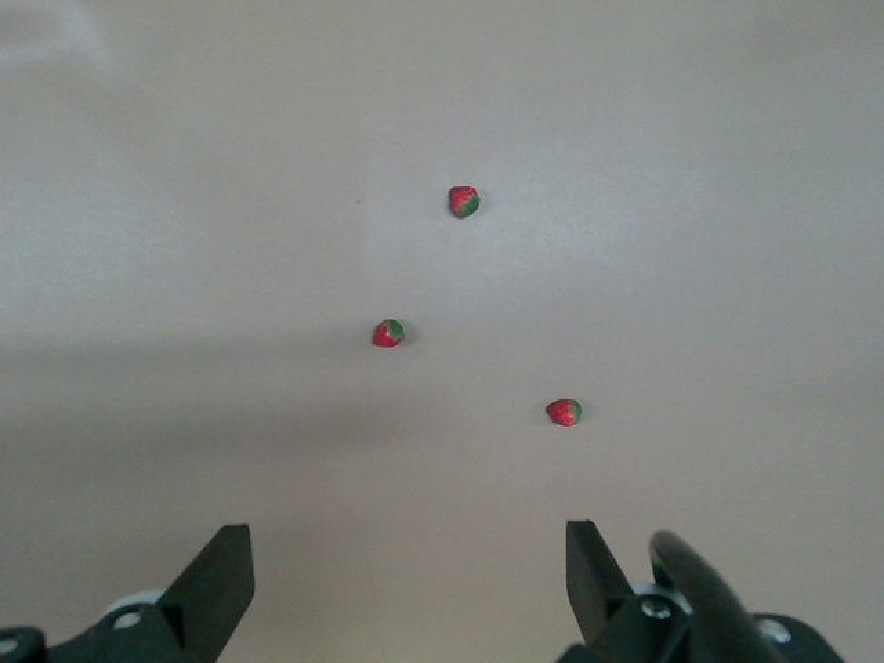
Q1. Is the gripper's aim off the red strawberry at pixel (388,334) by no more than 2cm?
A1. No

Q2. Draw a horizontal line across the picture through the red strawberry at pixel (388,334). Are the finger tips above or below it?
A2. Below

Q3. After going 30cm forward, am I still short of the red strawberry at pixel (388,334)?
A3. Yes

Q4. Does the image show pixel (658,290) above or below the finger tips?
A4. Above

